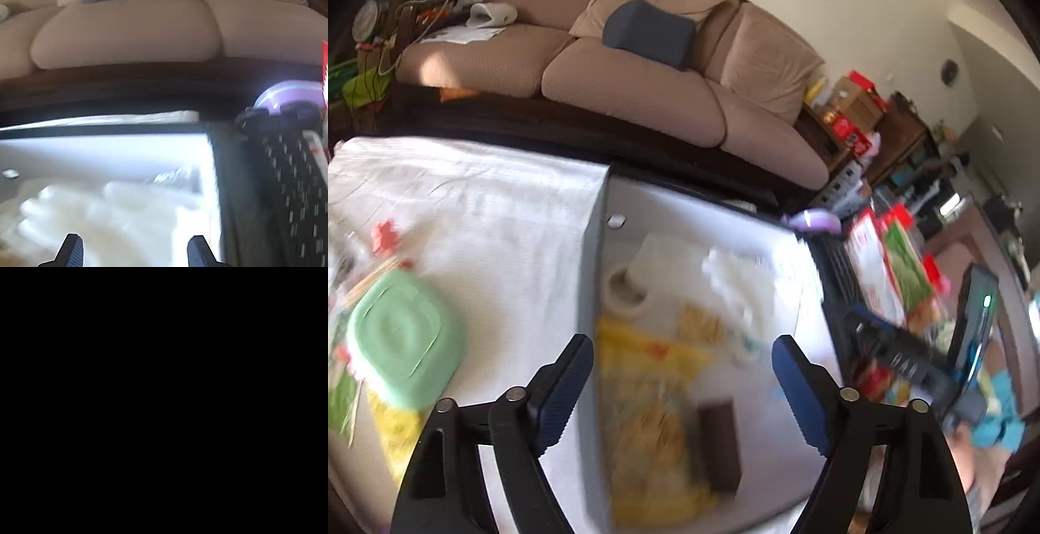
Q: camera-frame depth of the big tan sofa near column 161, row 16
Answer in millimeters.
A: 828 mm
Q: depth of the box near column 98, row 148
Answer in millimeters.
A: 253 mm
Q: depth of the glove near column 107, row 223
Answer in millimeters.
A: 203 mm
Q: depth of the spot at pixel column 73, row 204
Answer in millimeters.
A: 208 mm
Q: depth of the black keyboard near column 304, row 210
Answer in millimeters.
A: 157 mm
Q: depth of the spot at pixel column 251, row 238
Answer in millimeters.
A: 158 mm
